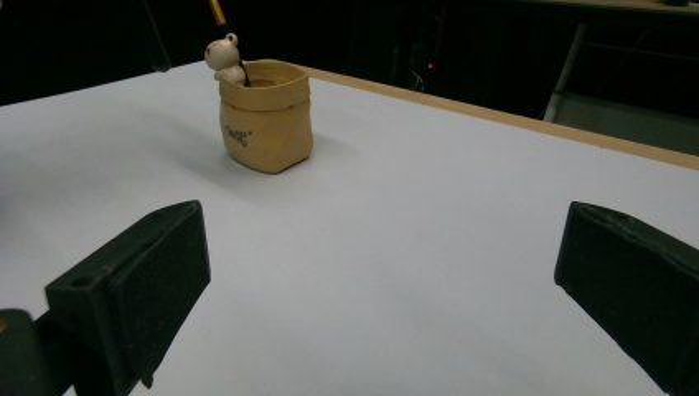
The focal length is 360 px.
Measure how far point (576,157) and point (412,68) are from each other. Measure in inches.
Answer: around 69.2 inches
Answer this for the image: point (528,179) closer to the camera than point (378,254)? Reply YES or NO.
Answer: NO
Give me the depth of point (332,258). Measure in inches.
Answer: around 9.0 inches
